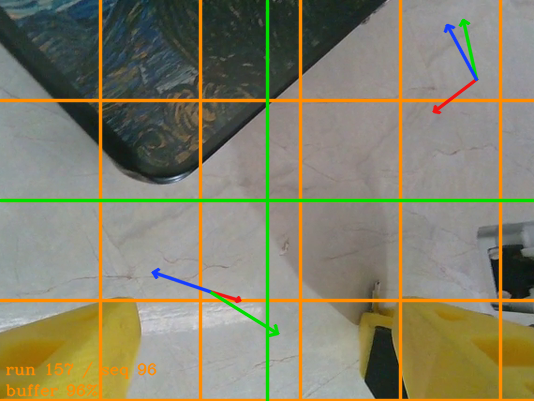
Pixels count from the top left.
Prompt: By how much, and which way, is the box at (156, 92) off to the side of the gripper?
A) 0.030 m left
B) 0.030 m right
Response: A) 0.030 m left

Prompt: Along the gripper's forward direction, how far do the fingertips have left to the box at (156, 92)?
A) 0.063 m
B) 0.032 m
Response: B) 0.032 m

